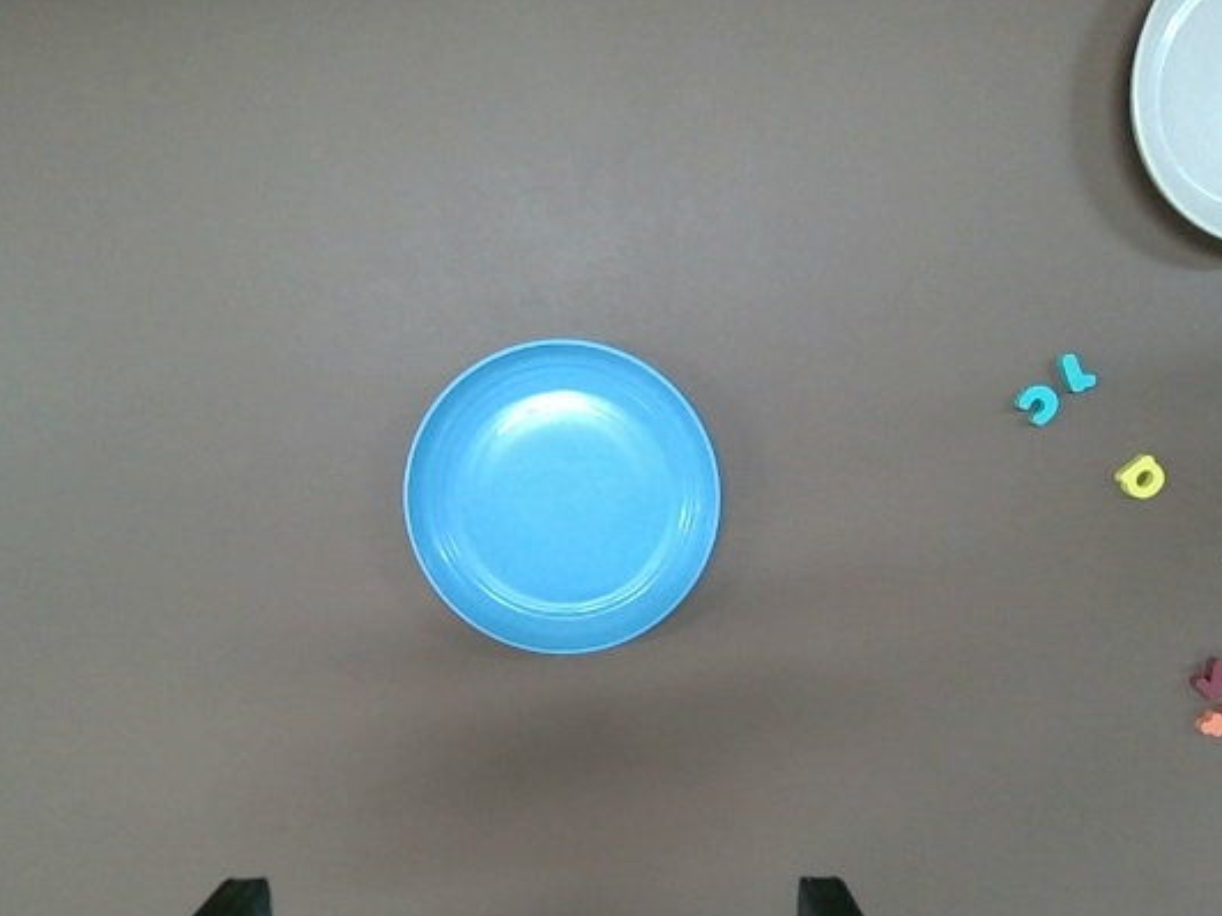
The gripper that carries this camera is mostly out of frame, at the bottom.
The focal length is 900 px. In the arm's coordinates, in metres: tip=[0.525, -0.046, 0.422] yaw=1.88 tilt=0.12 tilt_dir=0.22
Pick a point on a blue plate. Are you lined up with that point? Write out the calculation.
Blue plate: at (564, 479)
Going straight down, the gripper lands at: (584, 523)
Error right in the picture ≈ -0.012 m
Error up in the picture ≈ 0.028 m
Picture right, in the arm's axes = (cos(yaw), sin(yaw)) = (cos(1.88), sin(1.88)) = (-0.304, 0.953)
Picture up, in the arm's axes = (-sin(yaw), cos(yaw)) = (-0.953, -0.304)
Move = error right × picture right + error up × picture up = -0.012 × (-0.304, 0.953) + 0.028 × (-0.953, -0.304) = (-0.023, -0.020) m
New position = tip + move = (0.525, -0.046) + (-0.023, -0.020) = (0.502, -0.066) m
Distance to move = √((-0.023)² + (-0.020)²) = 0.030 m
Lined up (within 0.02 m)? 0.030 ≥ 0.02, so no
